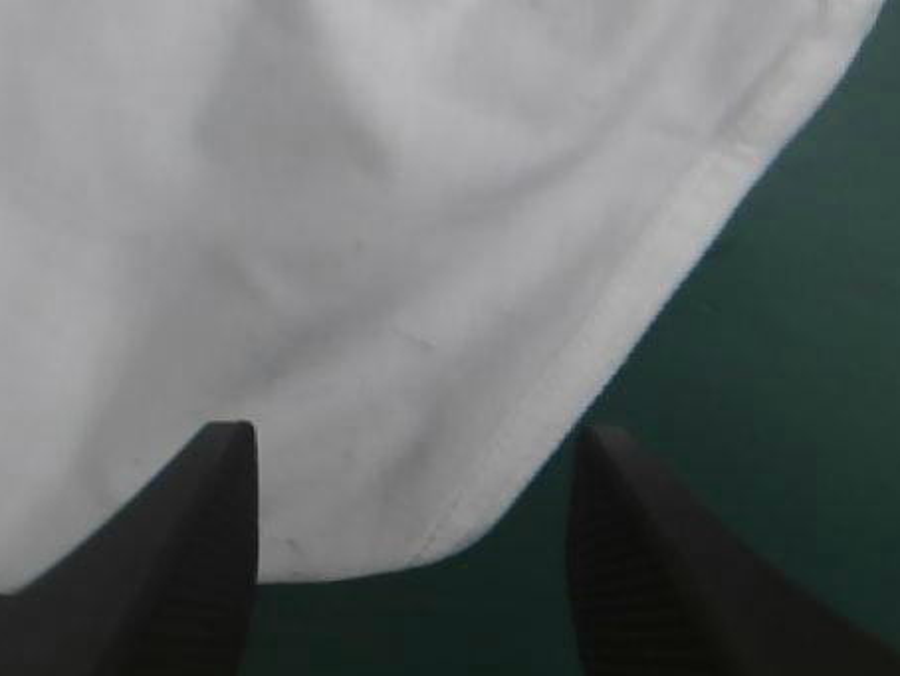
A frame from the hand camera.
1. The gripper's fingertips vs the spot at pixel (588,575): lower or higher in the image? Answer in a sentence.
In the image, the gripper's fingertips appear higher than the spot at pixel (588,575).
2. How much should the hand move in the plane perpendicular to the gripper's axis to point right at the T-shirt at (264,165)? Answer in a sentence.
The move is 2.6 cm to the left and 2.3 cm up.
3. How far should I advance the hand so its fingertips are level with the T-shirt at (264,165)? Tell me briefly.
About 6.6 cm along the axis.
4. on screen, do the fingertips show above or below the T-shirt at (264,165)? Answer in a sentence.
In the image, the fingertips are below the T-shirt at (264,165).
